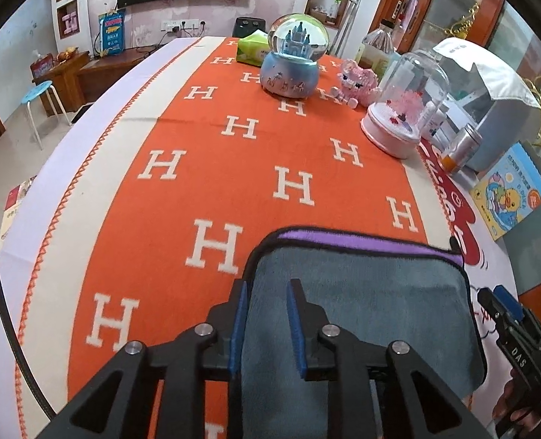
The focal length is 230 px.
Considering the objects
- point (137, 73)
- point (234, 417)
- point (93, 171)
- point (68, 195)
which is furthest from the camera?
point (137, 73)

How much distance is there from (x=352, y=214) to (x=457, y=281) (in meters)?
0.17

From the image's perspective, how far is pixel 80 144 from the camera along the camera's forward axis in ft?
0.76

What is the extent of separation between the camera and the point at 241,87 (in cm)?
35.5

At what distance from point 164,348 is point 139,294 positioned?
0.374 feet

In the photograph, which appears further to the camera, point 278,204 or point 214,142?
point 214,142

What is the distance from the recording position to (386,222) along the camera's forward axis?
0.25 metres

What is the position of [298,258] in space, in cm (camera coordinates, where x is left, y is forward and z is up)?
(-2.4, 19.2, -3.3)

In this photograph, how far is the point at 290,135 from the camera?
0.981ft

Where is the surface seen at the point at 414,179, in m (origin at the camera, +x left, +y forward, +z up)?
(-0.231, 0.314, 0.067)

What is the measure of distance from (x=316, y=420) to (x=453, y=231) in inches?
12.65

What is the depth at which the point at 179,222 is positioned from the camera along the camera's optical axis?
20.2 cm

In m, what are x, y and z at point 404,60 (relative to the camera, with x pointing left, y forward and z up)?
(-0.198, 0.237, 0.236)

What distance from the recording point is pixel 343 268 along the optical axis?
197 millimetres

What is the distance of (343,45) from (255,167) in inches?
68.46

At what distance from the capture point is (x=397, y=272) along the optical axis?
0.21 meters

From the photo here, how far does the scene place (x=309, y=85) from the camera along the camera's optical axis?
338mm

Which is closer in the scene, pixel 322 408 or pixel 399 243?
pixel 322 408

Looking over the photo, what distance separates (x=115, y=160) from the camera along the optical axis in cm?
22.7

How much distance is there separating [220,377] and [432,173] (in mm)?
434

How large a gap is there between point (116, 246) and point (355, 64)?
0.47 meters

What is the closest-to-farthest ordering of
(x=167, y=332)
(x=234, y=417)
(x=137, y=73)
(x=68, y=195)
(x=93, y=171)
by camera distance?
(x=234, y=417) < (x=167, y=332) < (x=68, y=195) < (x=93, y=171) < (x=137, y=73)
